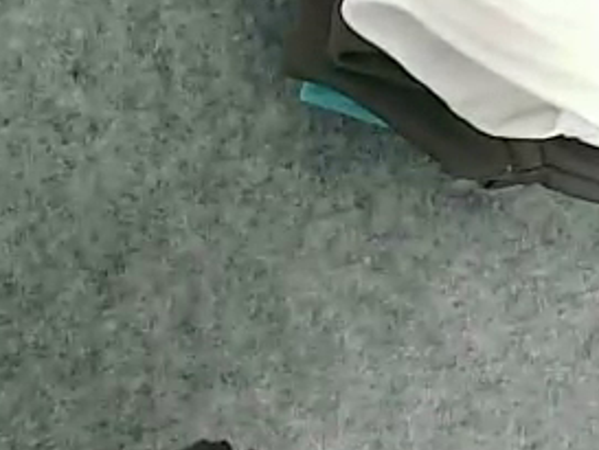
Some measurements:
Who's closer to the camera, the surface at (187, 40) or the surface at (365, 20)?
The surface at (365, 20).
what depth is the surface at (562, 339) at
274 millimeters or so.
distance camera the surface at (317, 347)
Its depth is about 252 millimeters.
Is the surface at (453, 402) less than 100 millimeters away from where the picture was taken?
No
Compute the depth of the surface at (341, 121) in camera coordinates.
About 250 millimeters.
